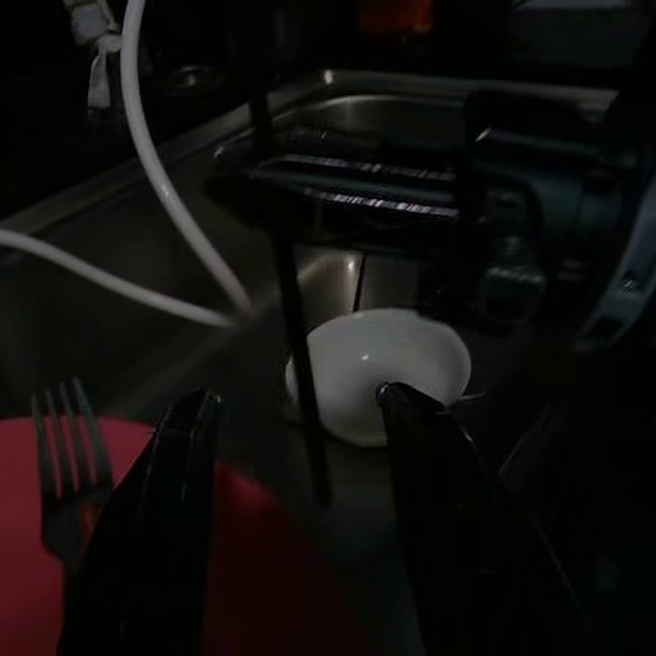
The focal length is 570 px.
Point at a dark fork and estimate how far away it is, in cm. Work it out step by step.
Position in the image: (74, 498)
Opposite edges: (39, 482), (112, 476)
Size in the image = √((112 − 39)² + (482 − 476)²) = 73 px
Real size ≈ 2.3 cm
Distance = focal length × real size / size in the image = 570 × 2.3 / 73 = 18.0 cm
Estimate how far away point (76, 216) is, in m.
0.436
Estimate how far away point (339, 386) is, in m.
0.471
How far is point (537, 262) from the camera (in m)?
0.136
